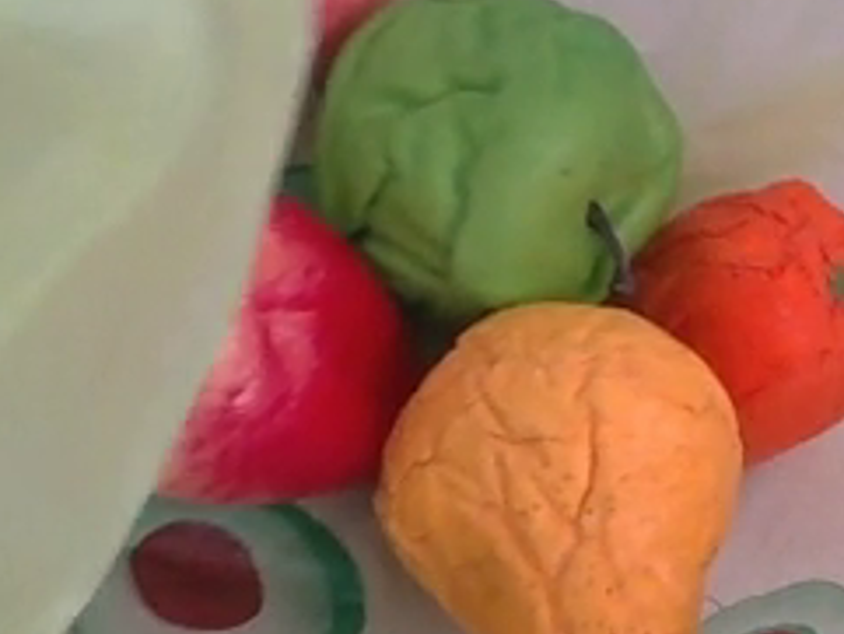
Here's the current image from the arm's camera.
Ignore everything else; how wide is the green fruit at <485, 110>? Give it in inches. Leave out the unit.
2.7

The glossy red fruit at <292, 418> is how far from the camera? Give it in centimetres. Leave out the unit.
24.1

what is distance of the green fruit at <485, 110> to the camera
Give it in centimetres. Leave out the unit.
25.3

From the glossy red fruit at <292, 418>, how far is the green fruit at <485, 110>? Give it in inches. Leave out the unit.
2.6

